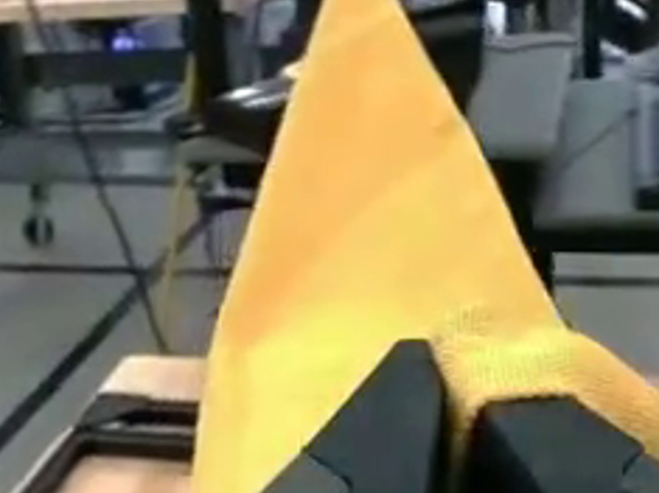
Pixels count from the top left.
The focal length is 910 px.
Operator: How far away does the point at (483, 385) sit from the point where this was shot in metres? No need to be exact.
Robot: The camera sees the point at (483, 385) at a depth of 0.1 metres.
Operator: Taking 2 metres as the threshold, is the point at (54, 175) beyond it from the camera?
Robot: Yep
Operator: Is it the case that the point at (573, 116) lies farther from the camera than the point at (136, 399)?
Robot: Yep
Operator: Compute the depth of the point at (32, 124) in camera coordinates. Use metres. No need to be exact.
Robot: Looking through the camera, the point at (32, 124) is about 3.5 metres away.
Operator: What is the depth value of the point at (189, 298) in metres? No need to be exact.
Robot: Looking through the camera, the point at (189, 298) is about 2.9 metres away.
